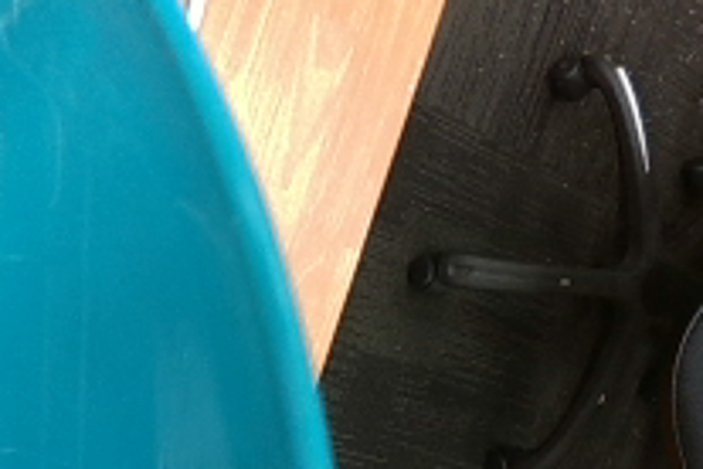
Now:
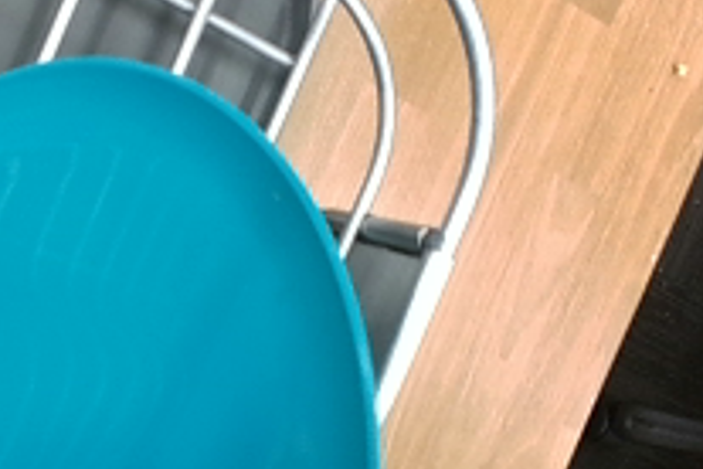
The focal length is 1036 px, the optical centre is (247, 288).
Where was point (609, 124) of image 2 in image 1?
out of view
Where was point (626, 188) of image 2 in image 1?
[381, 24]
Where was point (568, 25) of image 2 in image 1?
out of view
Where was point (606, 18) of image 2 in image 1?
out of view
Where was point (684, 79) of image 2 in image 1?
out of view
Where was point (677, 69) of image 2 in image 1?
out of view
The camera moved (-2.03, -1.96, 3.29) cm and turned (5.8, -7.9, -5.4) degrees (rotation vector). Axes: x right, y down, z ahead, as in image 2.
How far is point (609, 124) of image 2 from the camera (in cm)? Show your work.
Match in image 1: out of view, so can't triangulate
Estimated depth ≈ 38.3 cm
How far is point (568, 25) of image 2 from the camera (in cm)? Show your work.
Match in image 1: out of view, so can't triangulate
Estimated depth ≈ 36.9 cm
